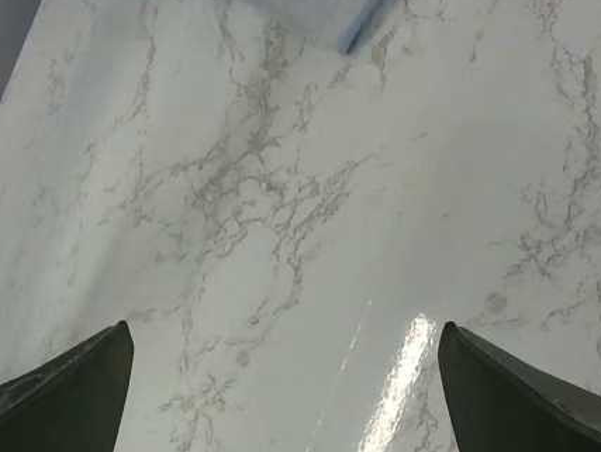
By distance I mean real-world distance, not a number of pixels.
Q: How much is the distance from the spot at (429, 140) to the spot at (542, 137)? Reply in plain English.
A: Straight-line distance, the spot at (429, 140) to the spot at (542, 137): 74 millimetres.
Q: How far away from the viewer does the spot at (508, 430) sit? Use a full sentence.
A: The spot at (508, 430) has a depth from the camera of 102 millimetres.
Q: Let me know the depth of the spot at (163, 302). Use a full sentence.
A: Judging by eye, the spot at (163, 302) is 482 millimetres from the camera.
Q: Give me the depth of the spot at (429, 140). Use a full sentence.
A: In camera coordinates, the spot at (429, 140) has a depth of 393 millimetres.
Q: i need the depth for the spot at (542, 137)
Use a full sentence.
A: The spot at (542, 137) lies at roughly 354 millimetres from the camera.
